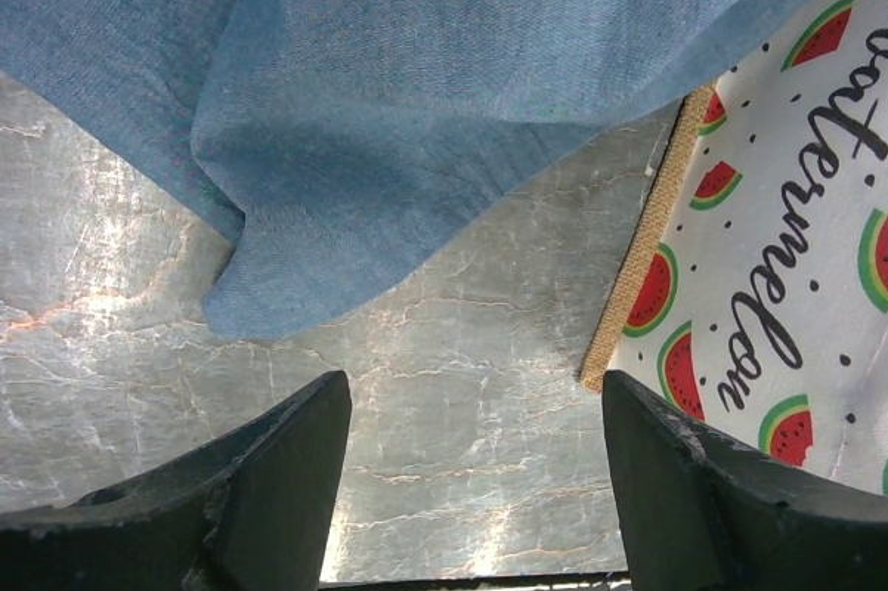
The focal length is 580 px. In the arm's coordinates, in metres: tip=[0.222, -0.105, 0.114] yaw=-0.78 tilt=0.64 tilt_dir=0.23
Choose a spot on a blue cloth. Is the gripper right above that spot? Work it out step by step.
Blue cloth: pixel (336, 105)
Spot straight below the gripper: (381, 275)
Error right in the picture ≈ -0.017 m
Error up in the picture ≈ 0.067 m
Picture right, in the arm's axes = (cos(yaw), sin(yaw)) = (cos(-0.78), sin(-0.78)) = (0.711, -0.703)
Picture up, in the arm's axes = (-sin(yaw), cos(yaw)) = (0.703, 0.711)
Move = error right × picture right + error up × picture up = -0.017 × (0.711, -0.703) + 0.067 × (0.703, 0.711) = (0.035, 0.060) m
New position = tip + move = (0.222, -0.105) + (0.035, 0.060) = (0.257, -0.045) m
Length of the move = √(0.035² + 0.060²) = 0.069 m
Lined up (within 0.02 m)? 0.069 ≥ 0.02, so no
